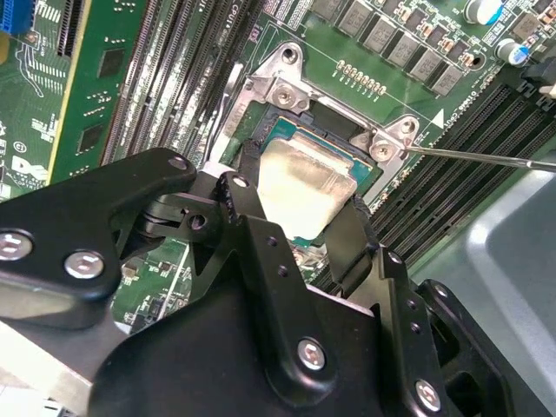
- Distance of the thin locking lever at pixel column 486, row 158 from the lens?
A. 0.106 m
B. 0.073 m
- A.
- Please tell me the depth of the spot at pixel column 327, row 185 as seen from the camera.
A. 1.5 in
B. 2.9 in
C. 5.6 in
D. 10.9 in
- C.
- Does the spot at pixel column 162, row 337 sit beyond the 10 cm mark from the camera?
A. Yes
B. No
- B.
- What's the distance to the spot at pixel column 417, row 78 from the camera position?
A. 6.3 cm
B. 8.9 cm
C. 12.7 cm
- C.
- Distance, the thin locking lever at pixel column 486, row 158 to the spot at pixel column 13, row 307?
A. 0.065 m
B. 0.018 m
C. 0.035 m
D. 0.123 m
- D.
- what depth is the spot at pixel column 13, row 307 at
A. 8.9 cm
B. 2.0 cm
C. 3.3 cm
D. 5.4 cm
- D.
